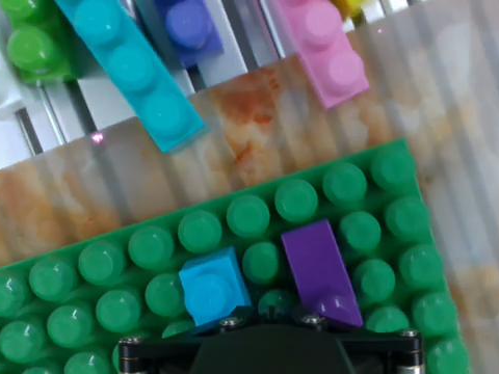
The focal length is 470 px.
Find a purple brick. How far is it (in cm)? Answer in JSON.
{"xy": [309, 242], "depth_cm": 28.7}
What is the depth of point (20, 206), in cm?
32.7
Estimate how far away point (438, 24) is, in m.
0.33
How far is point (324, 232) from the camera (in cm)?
28.7
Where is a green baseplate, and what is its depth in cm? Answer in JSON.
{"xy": [36, 317], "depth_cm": 30.3}
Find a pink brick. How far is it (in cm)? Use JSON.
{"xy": [333, 62], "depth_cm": 28.9}
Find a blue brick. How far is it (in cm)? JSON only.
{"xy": [210, 274], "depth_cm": 26.4}
